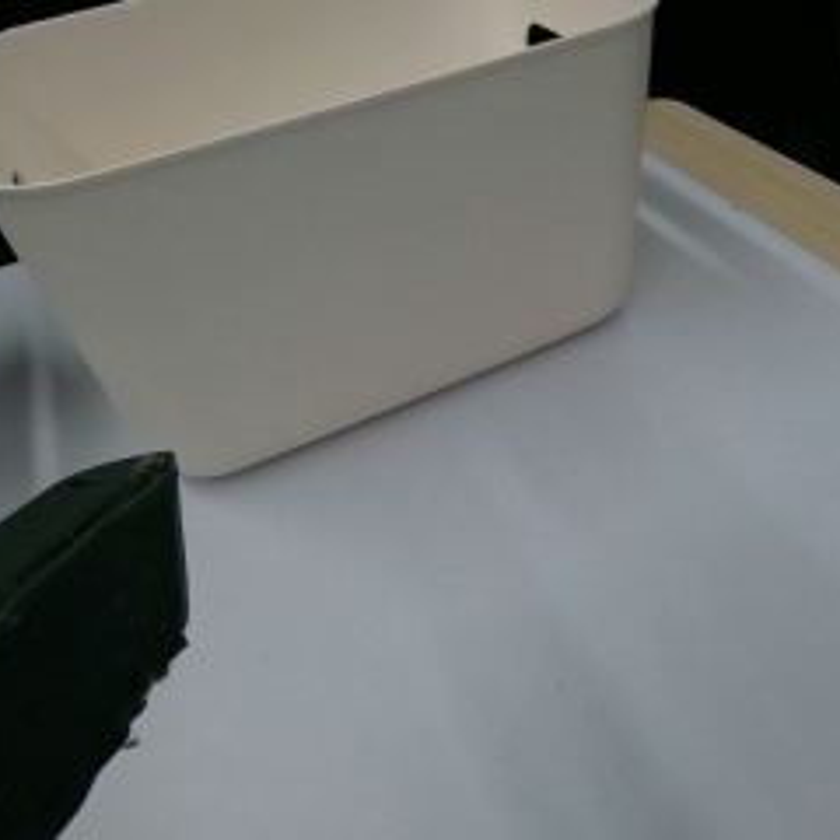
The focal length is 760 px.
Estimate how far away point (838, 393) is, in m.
0.338
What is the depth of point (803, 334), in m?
0.370
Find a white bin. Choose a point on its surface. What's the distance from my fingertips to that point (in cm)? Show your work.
Where the fingertips would meet: pixel (538, 464), depth ≈ 11.2 cm
White bin: pixel (306, 187), depth ≈ 25.7 cm
Forward = object depth - fingertip depth = 25.7 - 11.2 = 14.5 cm
Right of the fingertips ≈ -6.7 cm
Down from the fingertips ≈ -8.5 cm
Total distance = √(forward² + right² + down²) = √(14.5² + (-6.7)² + (-8.5)²) = 18.1 cm
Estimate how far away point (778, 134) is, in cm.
134.2
